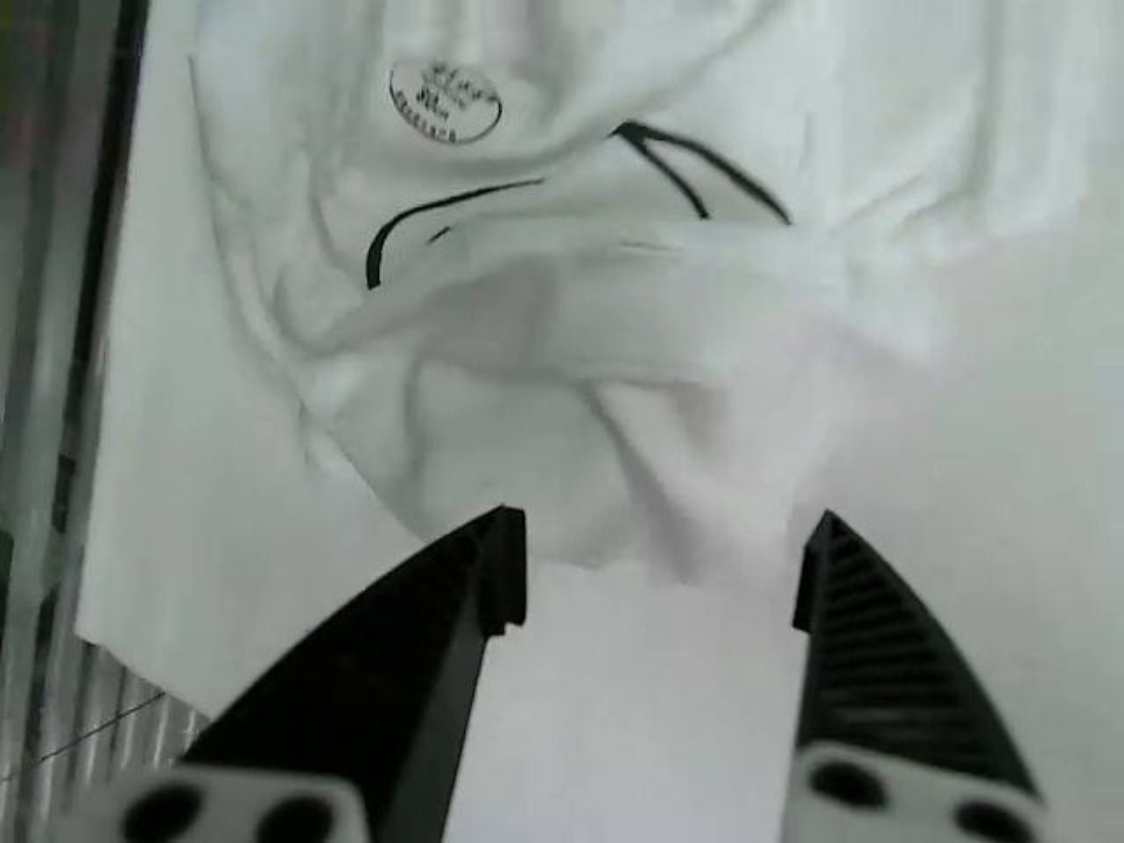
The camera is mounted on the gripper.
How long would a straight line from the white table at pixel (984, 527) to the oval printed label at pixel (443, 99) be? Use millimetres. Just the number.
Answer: 153
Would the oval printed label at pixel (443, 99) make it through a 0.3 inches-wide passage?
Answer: No
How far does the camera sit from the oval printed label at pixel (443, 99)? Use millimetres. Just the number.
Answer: 187
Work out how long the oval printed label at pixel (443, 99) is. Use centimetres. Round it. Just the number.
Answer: 3
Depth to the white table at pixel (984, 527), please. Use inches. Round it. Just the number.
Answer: 7
